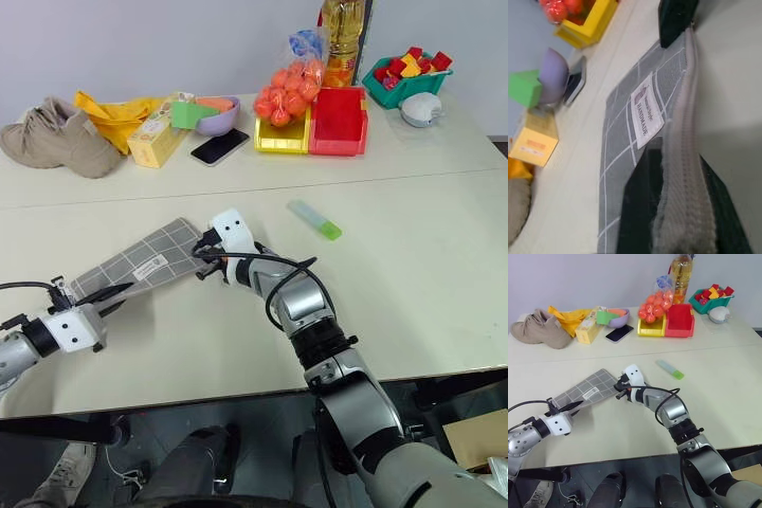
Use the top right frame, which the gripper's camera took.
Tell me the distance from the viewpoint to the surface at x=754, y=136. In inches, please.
3.6 inches
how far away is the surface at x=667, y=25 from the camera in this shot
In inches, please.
6.6 inches
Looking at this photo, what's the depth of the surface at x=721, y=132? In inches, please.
4.2 inches
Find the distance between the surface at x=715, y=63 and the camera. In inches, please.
5.1 inches
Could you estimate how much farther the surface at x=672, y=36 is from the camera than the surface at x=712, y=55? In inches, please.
1.5 inches
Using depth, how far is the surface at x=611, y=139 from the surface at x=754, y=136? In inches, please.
4.4 inches
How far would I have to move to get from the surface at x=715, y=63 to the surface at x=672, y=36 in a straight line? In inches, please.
2.3 inches
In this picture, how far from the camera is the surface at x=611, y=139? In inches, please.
6.9 inches
